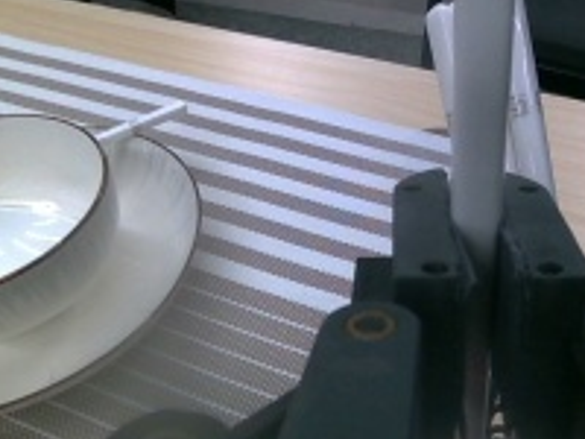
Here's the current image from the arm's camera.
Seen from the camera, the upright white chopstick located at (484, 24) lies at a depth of 2.9 inches.
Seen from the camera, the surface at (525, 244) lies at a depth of 3.1 inches.
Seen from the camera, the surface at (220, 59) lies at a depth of 19.4 inches.
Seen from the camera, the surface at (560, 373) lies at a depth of 2.9 inches.
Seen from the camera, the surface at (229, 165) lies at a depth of 16.2 inches.
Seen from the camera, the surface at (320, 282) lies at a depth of 13.3 inches.
